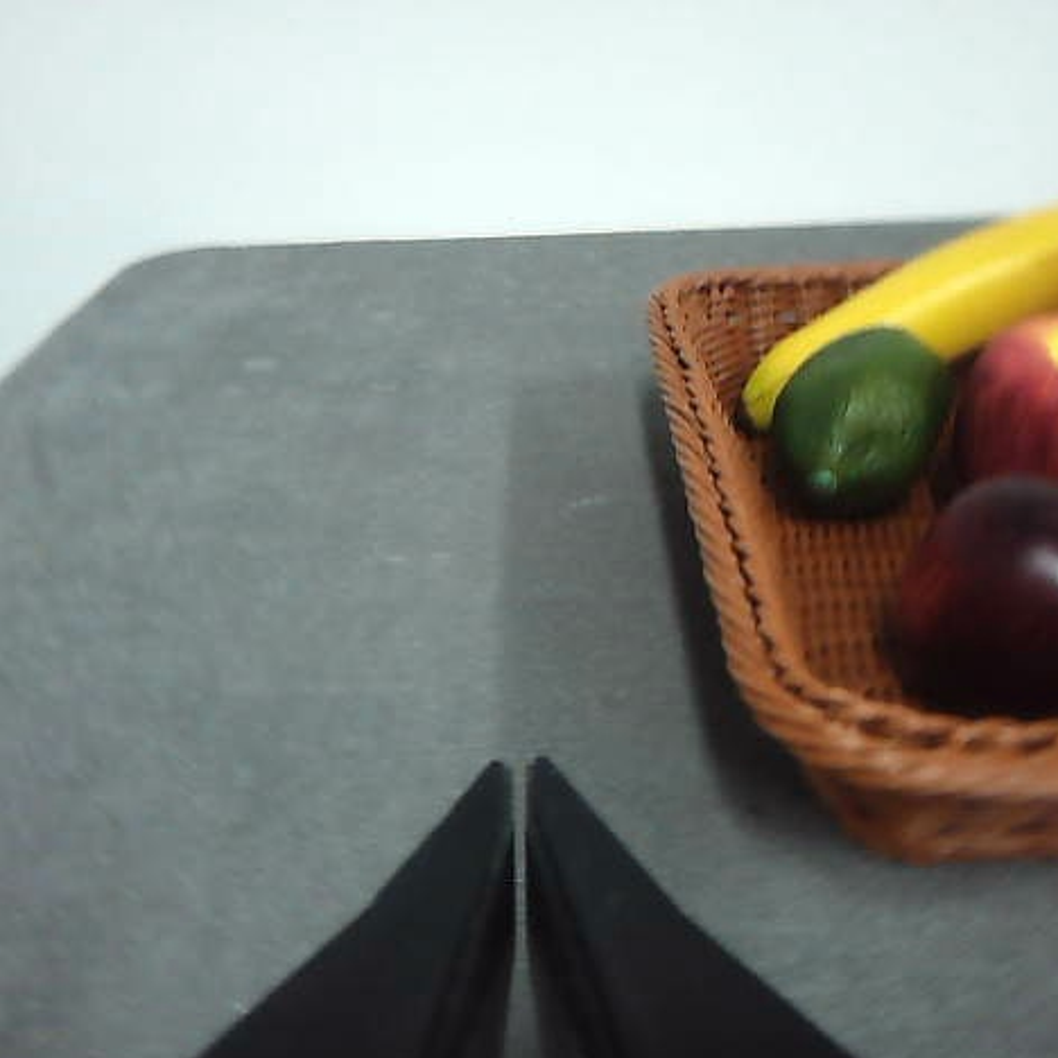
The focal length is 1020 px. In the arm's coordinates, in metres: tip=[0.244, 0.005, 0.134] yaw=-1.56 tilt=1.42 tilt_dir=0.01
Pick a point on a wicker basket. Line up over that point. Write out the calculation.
Wicker basket: pixel (842, 744)
Spot straight below the gripper: below the image
Error right in the image ≈ 0.063 m
Error up in the image ≈ 0.067 m
Image right, in the arm's axes = (cos(yaw), sin(yaw)) = (cos(-1.56), sin(-1.56)) = (0.011, -1.000)
Image up, in the arm's axes = (-sin(yaw), cos(yaw)) = (1.000, 0.011)
Move = error right · image right + error up · image up = 0.063 · (0.011, -1.000) + 0.067 · (1.000, 0.011) = (0.068, -0.062) m
New position = tip + move = (0.244, 0.005) + (0.068, -0.062) = (0.312, -0.057) m
Length of the move = √(0.068² + (-0.062)²) = 0.092 m
Lined up before moving (within 0.02 m)? 0.092 ≥ 0.02, so no
